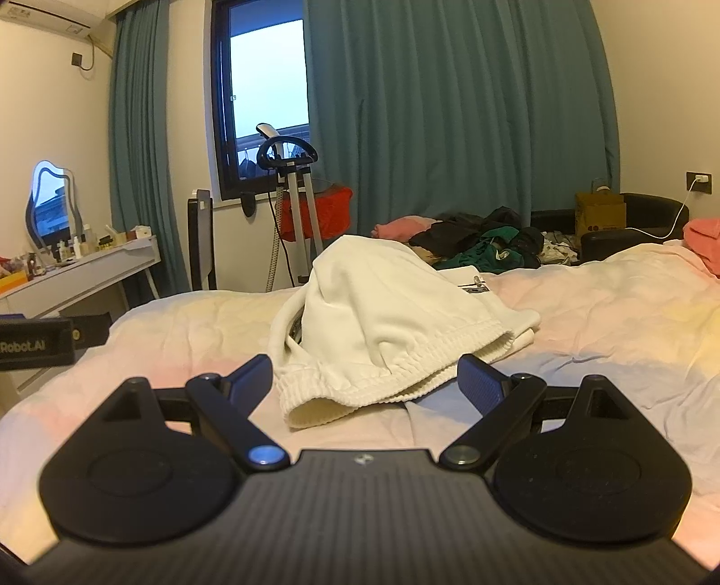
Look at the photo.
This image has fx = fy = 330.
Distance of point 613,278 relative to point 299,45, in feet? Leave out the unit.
6.6

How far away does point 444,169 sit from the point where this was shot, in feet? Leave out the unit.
5.2

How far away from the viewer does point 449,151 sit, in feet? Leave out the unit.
5.1

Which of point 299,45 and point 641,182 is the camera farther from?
point 299,45

